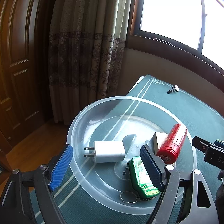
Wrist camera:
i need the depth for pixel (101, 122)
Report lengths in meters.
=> Somewhere near 0.212 metres.
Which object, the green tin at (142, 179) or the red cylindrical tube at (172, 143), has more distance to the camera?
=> The red cylindrical tube is more distant.
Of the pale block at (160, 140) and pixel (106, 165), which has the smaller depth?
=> Closer: pixel (106, 165)
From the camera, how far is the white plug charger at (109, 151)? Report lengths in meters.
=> Estimated at 0.137 metres.
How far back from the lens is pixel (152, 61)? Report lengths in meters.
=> Approximately 0.647 metres.
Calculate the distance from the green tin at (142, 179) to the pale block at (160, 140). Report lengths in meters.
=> I'd say 0.088 metres.
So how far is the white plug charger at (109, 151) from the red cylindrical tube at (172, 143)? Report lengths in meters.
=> roughly 0.100 metres
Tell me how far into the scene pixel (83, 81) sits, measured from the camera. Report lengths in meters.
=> Somewhere near 0.791 metres.
